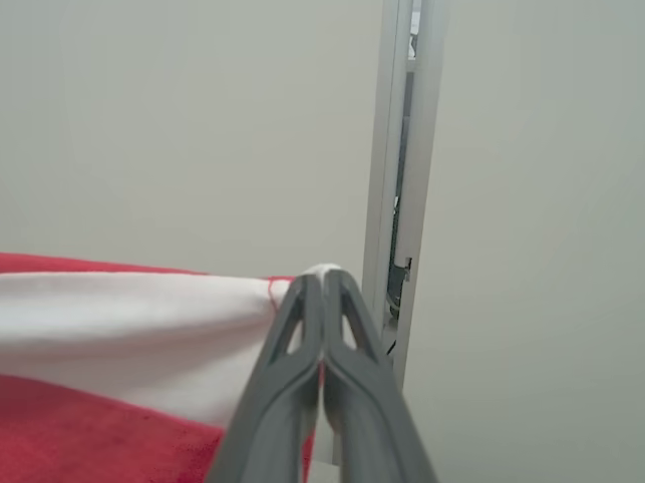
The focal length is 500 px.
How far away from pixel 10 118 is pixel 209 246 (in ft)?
1.17

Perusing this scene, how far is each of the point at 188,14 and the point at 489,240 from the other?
49.1 cm

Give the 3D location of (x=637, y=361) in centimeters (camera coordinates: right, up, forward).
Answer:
(40.4, -15.4, 65.3)

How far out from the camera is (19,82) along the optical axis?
2.283 ft

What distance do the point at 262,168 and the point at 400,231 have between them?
0.678 feet

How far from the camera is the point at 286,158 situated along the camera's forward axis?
0.66 meters

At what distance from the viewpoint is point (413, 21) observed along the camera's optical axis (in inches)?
23.12

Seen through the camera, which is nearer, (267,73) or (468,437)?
(267,73)

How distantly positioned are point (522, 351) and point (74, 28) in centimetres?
75.5

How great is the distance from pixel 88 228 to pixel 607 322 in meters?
0.74

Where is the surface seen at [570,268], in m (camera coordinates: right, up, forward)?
(0.311, -0.033, 0.633)

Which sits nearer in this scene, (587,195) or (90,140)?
(587,195)

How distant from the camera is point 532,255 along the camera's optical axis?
0.64 meters

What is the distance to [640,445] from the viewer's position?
68.9 cm

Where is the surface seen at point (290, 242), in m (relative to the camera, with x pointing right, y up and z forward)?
(-0.046, 0.000, 0.698)

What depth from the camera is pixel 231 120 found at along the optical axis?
661mm

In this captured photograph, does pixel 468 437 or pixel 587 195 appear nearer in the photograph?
pixel 587 195

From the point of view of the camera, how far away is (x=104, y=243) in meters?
0.75

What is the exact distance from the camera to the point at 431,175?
2.076ft

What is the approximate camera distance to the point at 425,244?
2.176 ft

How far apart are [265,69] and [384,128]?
0.17 meters
